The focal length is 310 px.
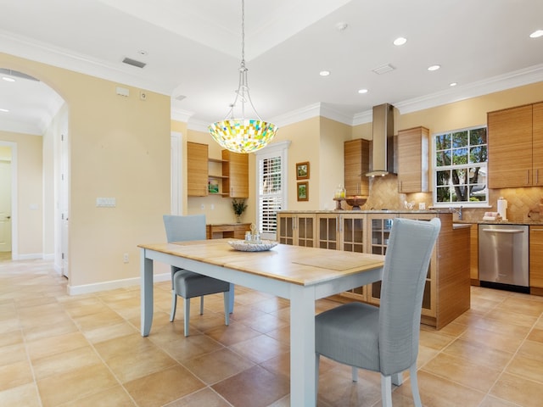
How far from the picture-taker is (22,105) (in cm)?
546

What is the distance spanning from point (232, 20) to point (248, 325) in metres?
3.27

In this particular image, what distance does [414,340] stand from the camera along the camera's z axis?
1.42m

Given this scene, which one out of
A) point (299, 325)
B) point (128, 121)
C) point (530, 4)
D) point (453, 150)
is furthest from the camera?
point (453, 150)

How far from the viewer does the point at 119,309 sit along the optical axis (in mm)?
3242

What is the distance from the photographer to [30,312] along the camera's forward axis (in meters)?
3.20

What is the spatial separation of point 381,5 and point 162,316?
3.67m

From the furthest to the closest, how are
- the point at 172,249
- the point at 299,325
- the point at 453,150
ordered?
1. the point at 453,150
2. the point at 172,249
3. the point at 299,325

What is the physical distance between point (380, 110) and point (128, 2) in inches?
168

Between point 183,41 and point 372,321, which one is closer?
point 372,321

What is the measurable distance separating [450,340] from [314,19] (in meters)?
3.24

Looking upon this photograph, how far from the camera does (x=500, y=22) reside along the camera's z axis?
315cm

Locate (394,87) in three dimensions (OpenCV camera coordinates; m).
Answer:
(1.96, -1.84, 4.84)

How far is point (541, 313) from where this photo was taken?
10.3 ft

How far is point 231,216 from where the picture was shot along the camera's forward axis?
726cm

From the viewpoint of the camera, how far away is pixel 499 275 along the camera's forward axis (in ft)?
13.3

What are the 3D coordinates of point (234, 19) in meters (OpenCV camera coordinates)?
(-0.42, -2.08, 3.44)

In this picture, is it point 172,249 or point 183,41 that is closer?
point 172,249

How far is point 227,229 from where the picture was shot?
654cm

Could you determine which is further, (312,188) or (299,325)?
(312,188)

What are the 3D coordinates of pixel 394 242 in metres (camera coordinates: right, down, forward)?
(0.50, 0.16, 1.25)

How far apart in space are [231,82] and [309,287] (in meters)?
4.08

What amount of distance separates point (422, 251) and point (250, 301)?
256 cm
